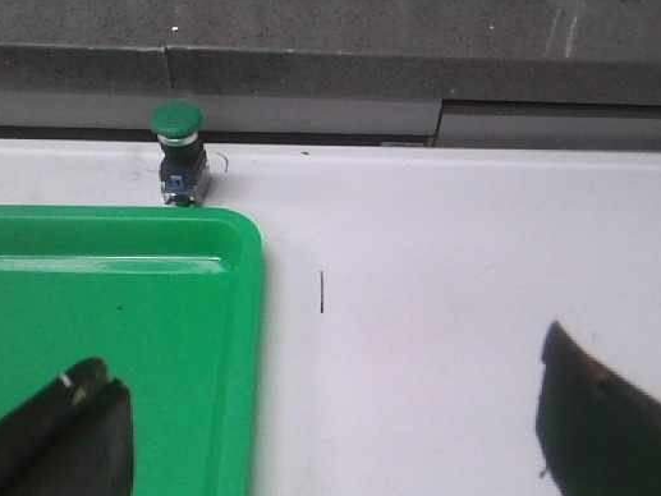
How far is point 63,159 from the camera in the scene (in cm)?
53.0

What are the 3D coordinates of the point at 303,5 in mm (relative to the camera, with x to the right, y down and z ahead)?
(-23, -208, 536)

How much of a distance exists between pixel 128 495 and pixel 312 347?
0.937ft

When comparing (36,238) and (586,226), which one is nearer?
(36,238)

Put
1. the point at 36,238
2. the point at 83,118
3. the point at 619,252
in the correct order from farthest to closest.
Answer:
the point at 83,118
the point at 619,252
the point at 36,238

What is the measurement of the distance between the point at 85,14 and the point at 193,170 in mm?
168

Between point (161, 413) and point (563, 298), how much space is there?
27.9 centimetres

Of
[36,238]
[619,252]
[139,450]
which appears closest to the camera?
[139,450]

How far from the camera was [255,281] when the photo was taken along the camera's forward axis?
0.41 metres

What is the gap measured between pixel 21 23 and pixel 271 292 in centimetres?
29.7

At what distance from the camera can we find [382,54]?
487 mm

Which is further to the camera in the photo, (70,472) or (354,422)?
(354,422)

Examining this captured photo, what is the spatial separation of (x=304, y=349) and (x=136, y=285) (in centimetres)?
12.7

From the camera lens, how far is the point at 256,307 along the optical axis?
394 mm

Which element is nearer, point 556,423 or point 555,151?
point 556,423

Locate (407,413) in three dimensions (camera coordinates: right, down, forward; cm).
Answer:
(4.6, 9.9, 38.1)

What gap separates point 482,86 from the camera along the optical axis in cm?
50.6

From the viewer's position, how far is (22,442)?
0.08 metres

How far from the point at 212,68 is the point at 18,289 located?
0.714 ft

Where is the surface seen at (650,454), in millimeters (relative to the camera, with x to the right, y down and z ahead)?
(40, 26, 81)

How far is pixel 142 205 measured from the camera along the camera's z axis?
495mm

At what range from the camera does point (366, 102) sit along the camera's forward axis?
1.745 feet

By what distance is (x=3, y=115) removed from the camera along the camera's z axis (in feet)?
1.75
